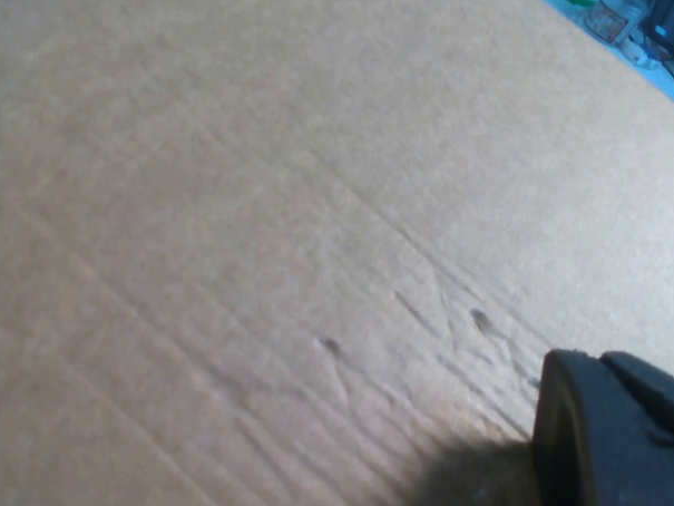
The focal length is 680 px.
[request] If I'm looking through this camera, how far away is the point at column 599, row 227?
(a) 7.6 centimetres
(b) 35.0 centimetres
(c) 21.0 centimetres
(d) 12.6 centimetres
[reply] (c)
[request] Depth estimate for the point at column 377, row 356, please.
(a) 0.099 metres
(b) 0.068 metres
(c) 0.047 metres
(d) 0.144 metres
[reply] (d)
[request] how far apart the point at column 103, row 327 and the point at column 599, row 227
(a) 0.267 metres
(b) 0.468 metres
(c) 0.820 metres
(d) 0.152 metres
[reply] (d)
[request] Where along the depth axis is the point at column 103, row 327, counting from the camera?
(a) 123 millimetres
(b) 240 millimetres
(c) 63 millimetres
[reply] (a)
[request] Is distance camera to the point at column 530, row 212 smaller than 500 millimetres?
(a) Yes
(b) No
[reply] (a)
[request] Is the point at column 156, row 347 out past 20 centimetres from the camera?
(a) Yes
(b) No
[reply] (b)
